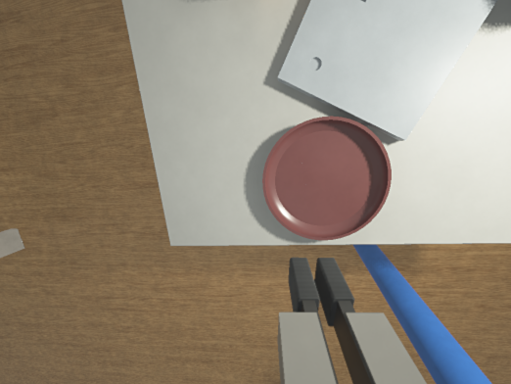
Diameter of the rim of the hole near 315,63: 1.7 cm
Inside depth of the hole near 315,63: 0.4 cm
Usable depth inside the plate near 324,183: 1.9 cm
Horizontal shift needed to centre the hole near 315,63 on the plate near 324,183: 16.5 cm
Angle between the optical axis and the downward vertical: 16°
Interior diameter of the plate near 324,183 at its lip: 18.2 cm
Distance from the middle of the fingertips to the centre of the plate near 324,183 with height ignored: 4.0 cm
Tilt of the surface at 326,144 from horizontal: 0°
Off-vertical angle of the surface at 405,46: 90°
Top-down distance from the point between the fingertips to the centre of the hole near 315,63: 17.7 cm
